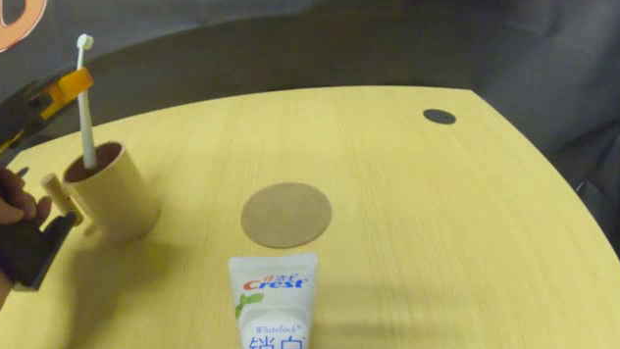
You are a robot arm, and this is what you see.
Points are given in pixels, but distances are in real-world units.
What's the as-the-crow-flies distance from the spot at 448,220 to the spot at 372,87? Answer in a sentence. The distance from the spot at 448,220 to the spot at 372,87 is 13.9 inches.
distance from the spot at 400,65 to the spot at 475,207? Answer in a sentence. In the real scene, the spot at 400,65 and the spot at 475,207 are separated by 14.0 inches, point to point.
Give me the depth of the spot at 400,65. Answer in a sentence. The camera is separated from the spot at 400,65 by 20.8 inches.
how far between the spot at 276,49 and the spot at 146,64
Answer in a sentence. Measured point to point, the spot at 276,49 and the spot at 146,64 are 9.1 inches apart.
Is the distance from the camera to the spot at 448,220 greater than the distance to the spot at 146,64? nope
